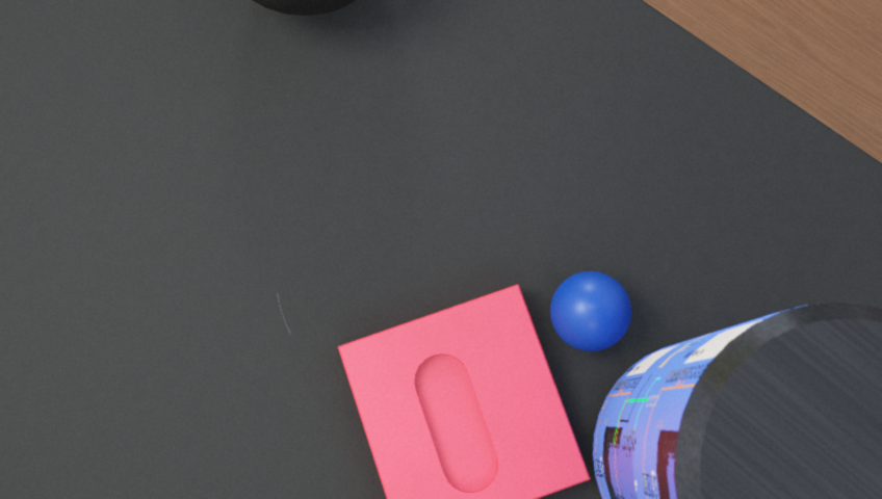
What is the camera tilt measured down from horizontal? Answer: 79 degrees
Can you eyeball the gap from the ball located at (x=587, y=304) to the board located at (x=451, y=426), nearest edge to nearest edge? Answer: 0.6 centimetres
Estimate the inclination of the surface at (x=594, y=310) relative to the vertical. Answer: 83 degrees
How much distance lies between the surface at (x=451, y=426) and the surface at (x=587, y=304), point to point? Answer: 5.9 centimetres
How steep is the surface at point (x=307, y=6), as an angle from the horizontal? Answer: 85 degrees
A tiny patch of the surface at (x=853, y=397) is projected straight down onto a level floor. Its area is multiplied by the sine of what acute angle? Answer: 90 degrees
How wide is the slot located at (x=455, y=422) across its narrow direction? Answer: 1.8 centimetres
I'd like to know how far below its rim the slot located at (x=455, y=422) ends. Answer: 0.3 centimetres
